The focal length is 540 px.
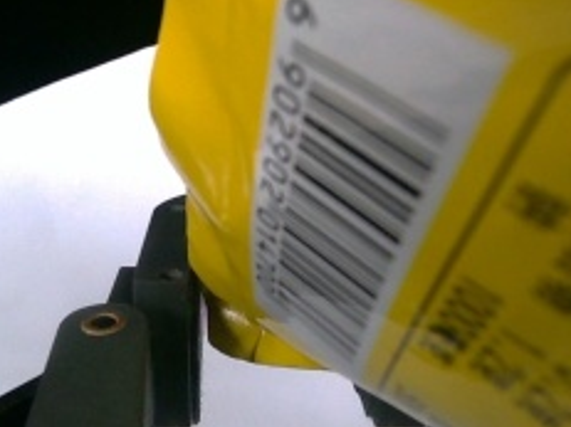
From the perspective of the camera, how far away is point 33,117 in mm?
377

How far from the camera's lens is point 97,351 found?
6.8 cm

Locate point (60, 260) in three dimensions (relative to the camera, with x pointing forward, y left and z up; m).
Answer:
(0.277, 0.121, -0.025)

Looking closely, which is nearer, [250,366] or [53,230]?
[250,366]

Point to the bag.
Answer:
[468,164]

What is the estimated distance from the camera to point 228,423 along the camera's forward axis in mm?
208

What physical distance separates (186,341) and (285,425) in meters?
0.136

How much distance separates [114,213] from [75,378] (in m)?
0.246

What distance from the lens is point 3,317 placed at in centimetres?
25.5

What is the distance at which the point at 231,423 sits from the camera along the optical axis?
208 millimetres

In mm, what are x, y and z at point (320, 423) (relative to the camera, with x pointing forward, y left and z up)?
(204, -12, -79)

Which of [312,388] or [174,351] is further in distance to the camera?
[312,388]

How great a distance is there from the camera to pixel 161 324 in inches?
3.28

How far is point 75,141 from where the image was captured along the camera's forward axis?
0.350 metres

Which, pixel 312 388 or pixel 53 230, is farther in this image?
pixel 53 230

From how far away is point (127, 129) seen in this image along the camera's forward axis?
351 mm

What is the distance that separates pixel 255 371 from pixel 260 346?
13.9 cm

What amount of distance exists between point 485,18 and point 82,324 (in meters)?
0.061
